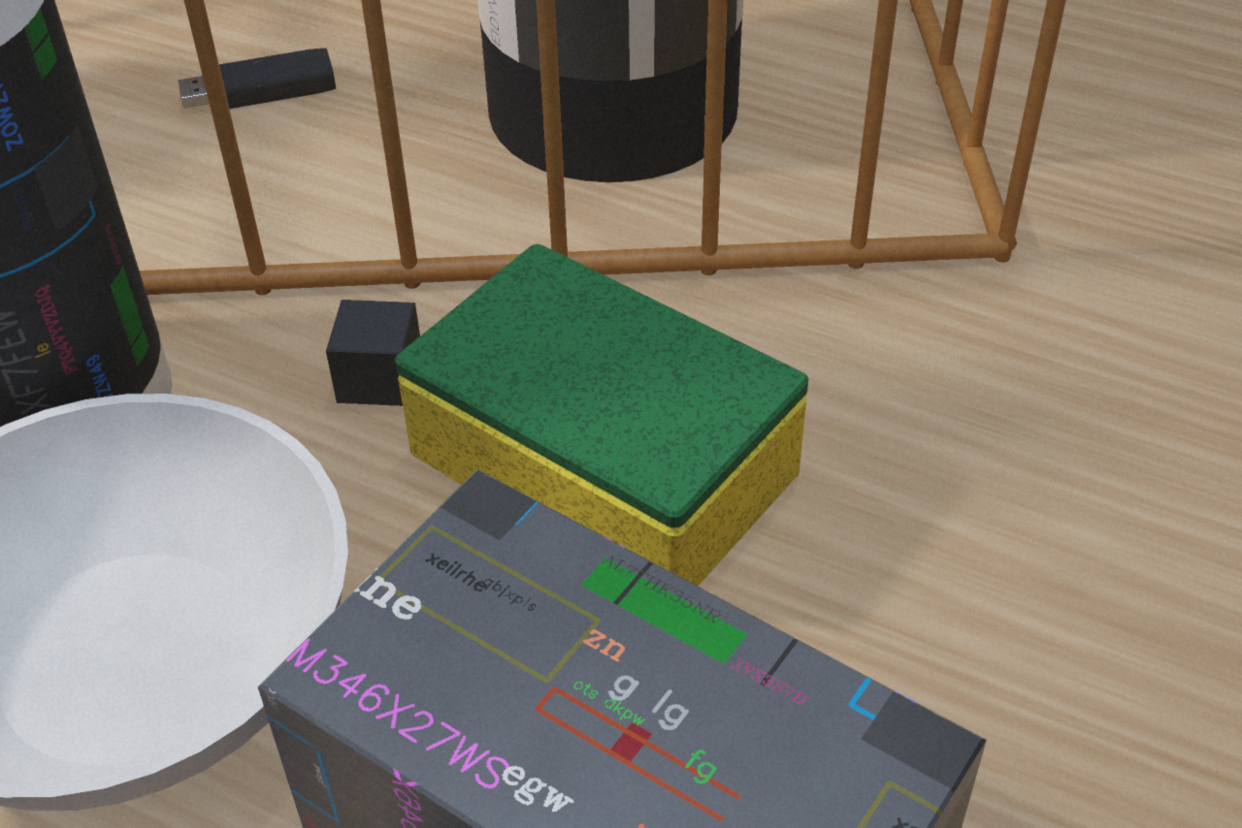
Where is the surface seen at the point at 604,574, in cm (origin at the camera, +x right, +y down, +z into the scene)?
(-0.3, 3.2, 31.0)

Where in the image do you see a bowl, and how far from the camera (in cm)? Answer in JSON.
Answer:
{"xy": [149, 589], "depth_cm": 39.6}

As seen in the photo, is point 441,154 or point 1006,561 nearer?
point 1006,561

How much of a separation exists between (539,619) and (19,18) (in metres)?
0.180

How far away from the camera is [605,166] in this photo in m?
0.513

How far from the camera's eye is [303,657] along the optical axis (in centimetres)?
29.7

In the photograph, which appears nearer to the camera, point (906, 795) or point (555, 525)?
point (906, 795)

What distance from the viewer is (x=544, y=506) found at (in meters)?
0.323

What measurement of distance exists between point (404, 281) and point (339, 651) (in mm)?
200

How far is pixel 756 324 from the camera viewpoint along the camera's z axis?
0.468 metres

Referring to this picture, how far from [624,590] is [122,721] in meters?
0.140

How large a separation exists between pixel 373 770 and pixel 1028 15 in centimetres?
42.0

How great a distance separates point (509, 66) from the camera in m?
0.502

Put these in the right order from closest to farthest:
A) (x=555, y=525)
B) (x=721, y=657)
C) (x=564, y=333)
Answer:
1. (x=721, y=657)
2. (x=555, y=525)
3. (x=564, y=333)

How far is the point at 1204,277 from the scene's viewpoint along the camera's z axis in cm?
48.0

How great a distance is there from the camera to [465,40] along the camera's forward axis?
57.8 cm

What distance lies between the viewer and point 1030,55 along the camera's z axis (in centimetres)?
56.6

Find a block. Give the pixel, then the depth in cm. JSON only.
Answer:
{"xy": [370, 350], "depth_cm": 43.1}

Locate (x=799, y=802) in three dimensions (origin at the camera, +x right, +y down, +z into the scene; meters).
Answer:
(0.031, 0.069, 0.274)
